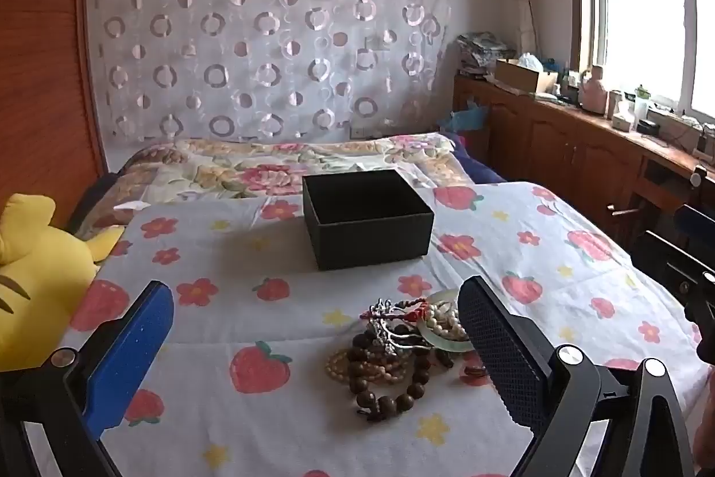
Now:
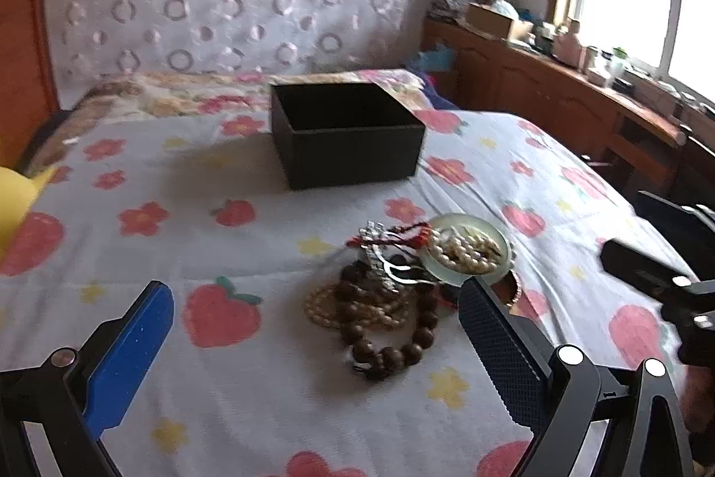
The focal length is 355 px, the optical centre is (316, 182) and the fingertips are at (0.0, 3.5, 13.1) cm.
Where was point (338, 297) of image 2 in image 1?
[350, 359]
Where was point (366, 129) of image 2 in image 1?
[381, 219]
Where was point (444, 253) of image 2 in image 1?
[439, 323]
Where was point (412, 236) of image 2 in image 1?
[413, 311]
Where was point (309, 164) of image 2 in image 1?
[334, 250]
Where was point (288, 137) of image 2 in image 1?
[316, 227]
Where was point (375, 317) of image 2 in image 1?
[378, 374]
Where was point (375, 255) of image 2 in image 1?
[381, 326]
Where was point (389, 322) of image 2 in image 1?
[389, 378]
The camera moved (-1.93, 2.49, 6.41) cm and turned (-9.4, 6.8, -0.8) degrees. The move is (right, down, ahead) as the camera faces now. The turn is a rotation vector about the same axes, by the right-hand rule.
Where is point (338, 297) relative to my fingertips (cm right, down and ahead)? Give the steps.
Match in image 1: (350, 359)
Lens distortion: too large to triangulate
Depth by eye ≈ 20.6 cm
Right of the camera ≈ 1.3 cm
Down from the camera ≈ 7.0 cm
From the fingertips = (right, down, depth) − fingertips = (1.3, 7.0, 20.6) − (0.0, 3.5, 13.1) = (1.3, 3.5, 7.5) cm
Between the fingers? no
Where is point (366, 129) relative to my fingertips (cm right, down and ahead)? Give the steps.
Match in image 1: (381, 219)
Lens distortion: too large to triangulate
Depth by eye ≈ 29.5 cm
Right of the camera = (x − centre x) × depth / focal length = (366 − 316) × 29.5 / 355 = 4.2 cm
Down from the camera = (y − centre y) × depth / focal length = (129 − 182) × 29.5 / 355 = -4.4 cm
From the fingertips = (right, down, depth) − fingertips = (4.2, -4.4, 29.5) − (0.0, 3.5, 13.1) = (4.2, -7.9, 16.4) cm
Between the fingers? no
